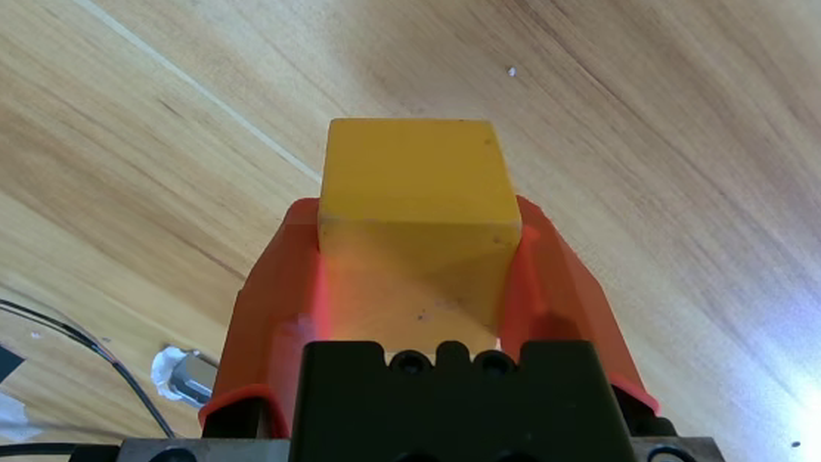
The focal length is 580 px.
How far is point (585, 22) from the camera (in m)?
0.191
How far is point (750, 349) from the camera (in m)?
0.271
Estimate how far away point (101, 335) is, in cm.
26.7
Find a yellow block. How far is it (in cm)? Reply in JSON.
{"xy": [418, 216], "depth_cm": 11.8}
